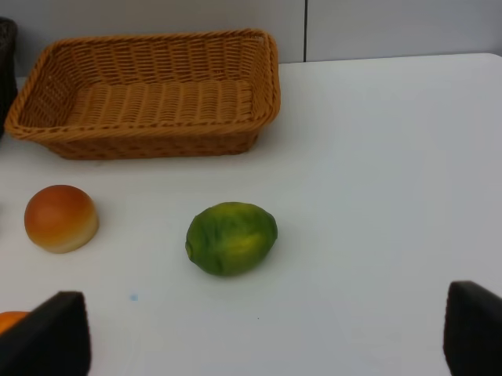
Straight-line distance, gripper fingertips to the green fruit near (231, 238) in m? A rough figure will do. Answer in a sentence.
The gap from the gripper tips to the green fruit near (231, 238) is around 0.28 m.

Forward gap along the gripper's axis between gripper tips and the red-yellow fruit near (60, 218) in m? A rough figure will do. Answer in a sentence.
Along where the gripper points, the separation between its tips and the red-yellow fruit near (60, 218) is 0.30 m.

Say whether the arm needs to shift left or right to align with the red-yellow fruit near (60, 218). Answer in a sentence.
Measured against the claw, the red-yellow fruit near (60, 218) lies left.

